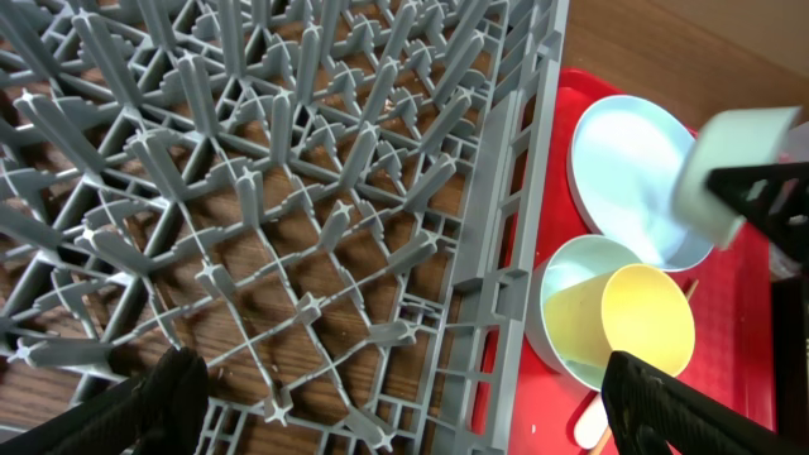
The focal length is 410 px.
The distance between the lens and the bowl located at (630, 145) is 42.4 cm.
The left/right displacement of the bowl located at (630, 145) relative to the tool tip is 23.4 cm right.
Relative to the gripper, the red serving tray located at (728, 372) is on the right.
Depth-wise, along the approach, the red serving tray located at (728, 372) lies in front of the fingers by 22.0 cm.
In the wrist camera image, pointing straight at the red serving tray located at (728, 372) requires the gripper to move down.
